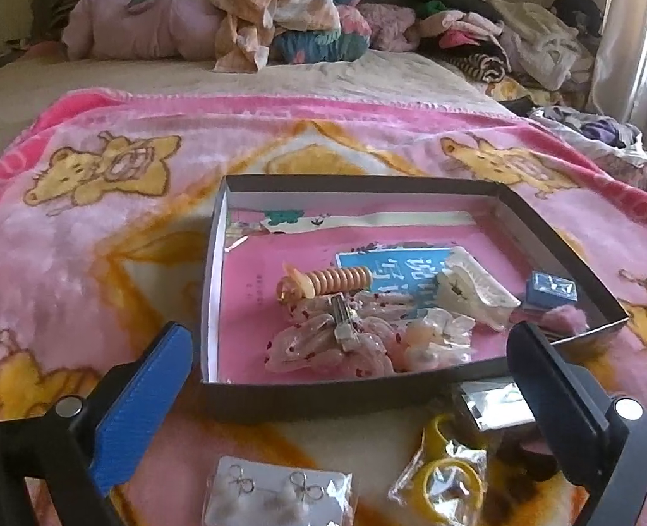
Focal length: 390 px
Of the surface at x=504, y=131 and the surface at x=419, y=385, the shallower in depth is the surface at x=419, y=385.
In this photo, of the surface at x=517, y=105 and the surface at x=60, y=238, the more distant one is the surface at x=517, y=105.
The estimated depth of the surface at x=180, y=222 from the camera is 34.9 cm.
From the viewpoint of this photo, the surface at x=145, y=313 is 25.6 cm away.
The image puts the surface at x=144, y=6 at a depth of 98.9 cm.
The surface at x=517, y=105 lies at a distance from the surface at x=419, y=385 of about 161.1 cm.
